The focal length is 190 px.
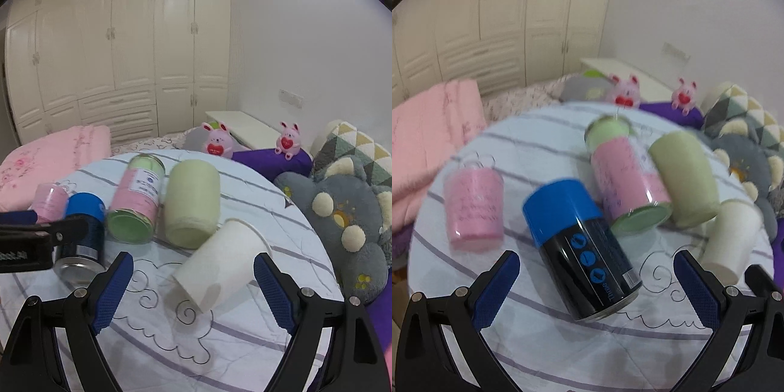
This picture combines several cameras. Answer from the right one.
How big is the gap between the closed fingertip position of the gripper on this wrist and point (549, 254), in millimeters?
34

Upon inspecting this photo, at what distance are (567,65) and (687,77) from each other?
1.192 m

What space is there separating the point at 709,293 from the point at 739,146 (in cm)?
78.1

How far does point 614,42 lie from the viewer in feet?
4.273

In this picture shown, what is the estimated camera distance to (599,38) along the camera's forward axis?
1388mm

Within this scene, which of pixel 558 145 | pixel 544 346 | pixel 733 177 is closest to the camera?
pixel 544 346

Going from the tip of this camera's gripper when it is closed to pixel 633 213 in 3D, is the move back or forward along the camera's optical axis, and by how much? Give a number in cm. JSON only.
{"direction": "forward", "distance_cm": 2.4}

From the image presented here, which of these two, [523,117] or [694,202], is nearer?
[694,202]

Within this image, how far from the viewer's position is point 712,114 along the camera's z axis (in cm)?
69.5

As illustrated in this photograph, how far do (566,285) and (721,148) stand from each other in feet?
2.590

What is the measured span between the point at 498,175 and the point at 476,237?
0.220 feet

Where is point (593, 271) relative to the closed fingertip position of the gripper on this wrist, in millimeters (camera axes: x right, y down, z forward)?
(-2, 14, -13)

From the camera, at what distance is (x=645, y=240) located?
0.639 feet

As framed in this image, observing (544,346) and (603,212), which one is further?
(603,212)

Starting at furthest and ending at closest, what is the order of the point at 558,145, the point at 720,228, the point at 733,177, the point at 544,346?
1. the point at 733,177
2. the point at 558,145
3. the point at 720,228
4. the point at 544,346

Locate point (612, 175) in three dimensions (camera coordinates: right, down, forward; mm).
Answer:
(23, -20, 179)

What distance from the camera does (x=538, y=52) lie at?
4.194ft

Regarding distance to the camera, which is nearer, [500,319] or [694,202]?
[500,319]

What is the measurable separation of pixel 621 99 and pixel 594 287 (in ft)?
1.819

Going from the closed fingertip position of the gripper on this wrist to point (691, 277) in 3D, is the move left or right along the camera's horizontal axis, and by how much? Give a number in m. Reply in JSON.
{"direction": "right", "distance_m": 0.049}

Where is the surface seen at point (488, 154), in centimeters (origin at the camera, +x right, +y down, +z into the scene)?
(-14.4, -6.0, 23.7)

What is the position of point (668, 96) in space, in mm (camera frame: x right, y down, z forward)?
(519, -660, 1016)

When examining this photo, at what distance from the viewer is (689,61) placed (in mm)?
849

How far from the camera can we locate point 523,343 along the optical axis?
0.121 meters

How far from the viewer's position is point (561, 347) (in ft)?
0.408

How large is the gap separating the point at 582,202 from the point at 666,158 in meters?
0.119

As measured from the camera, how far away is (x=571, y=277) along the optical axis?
119 millimetres
